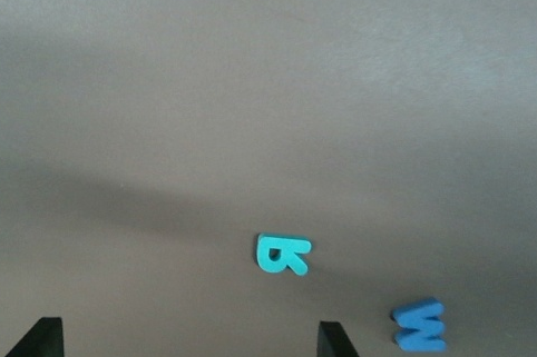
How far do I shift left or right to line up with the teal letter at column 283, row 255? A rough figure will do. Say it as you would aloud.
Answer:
right by two inches
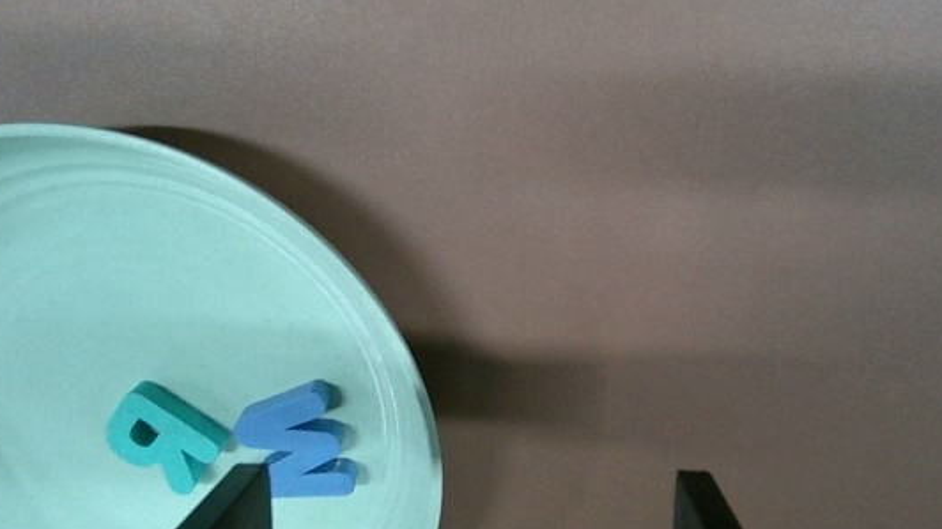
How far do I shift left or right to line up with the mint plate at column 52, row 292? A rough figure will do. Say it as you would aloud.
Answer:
left by five inches
